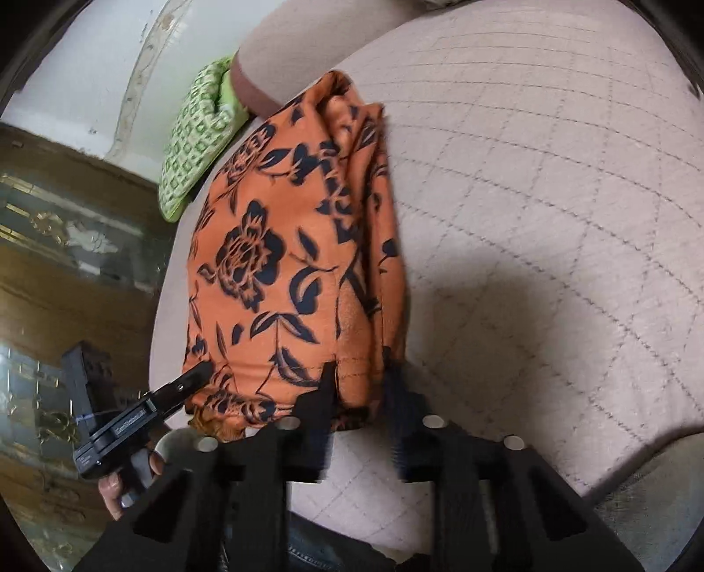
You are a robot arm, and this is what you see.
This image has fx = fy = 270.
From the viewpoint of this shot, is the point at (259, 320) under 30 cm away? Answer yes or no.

yes

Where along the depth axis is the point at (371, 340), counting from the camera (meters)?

0.117 m

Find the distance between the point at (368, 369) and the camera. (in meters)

0.109 m

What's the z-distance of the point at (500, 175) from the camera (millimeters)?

109 mm

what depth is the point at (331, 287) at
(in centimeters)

12.3 cm

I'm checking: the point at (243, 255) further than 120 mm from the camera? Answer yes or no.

yes

